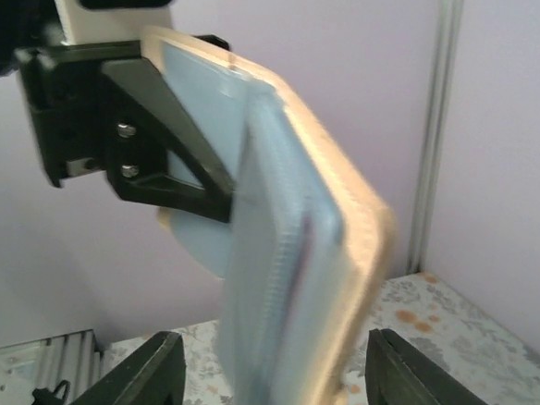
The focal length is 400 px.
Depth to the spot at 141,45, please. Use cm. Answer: Close to 17.5 cm.
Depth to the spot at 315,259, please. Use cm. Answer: Close to 7.3 cm.
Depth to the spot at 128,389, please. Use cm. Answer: Close to 6.2 cm.
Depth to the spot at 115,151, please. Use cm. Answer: Close to 18.0 cm.
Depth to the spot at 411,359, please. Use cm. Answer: Close to 6.9 cm.
